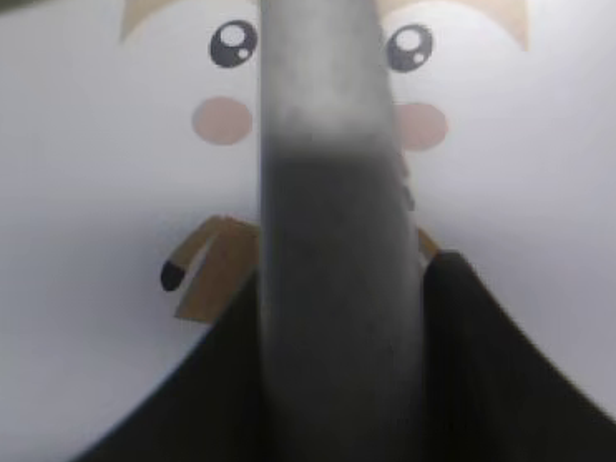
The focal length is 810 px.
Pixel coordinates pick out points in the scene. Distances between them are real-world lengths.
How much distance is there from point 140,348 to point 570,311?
0.098 m

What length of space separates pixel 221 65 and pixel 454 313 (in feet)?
0.326

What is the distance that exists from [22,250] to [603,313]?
0.434ft

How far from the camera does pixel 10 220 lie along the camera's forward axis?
0.634 ft

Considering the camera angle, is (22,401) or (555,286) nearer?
(555,286)

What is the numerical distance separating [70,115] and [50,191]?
1.8 centimetres

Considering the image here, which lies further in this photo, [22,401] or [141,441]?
[22,401]

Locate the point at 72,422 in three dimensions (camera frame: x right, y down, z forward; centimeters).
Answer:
(-5.4, 4.4, 20.1)

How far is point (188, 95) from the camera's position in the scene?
182mm

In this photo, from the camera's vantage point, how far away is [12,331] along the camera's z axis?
19.9cm

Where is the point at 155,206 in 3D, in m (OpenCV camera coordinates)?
(-0.034, -0.006, 0.188)

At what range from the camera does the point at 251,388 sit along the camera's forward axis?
0.087m

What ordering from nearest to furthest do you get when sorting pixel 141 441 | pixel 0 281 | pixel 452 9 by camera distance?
pixel 141 441, pixel 452 9, pixel 0 281

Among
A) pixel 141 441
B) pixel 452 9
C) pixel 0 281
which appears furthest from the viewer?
pixel 0 281

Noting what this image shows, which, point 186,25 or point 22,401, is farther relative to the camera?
point 22,401

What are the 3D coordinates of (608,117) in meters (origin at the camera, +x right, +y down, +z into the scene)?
(0.065, -0.024, 0.171)

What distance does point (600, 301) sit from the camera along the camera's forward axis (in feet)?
0.589

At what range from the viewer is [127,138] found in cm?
18.6

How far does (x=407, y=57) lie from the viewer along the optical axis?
17.3 centimetres

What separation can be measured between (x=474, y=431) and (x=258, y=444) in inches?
0.87

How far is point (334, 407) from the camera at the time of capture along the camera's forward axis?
84 millimetres

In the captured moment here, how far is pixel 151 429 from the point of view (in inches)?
3.14
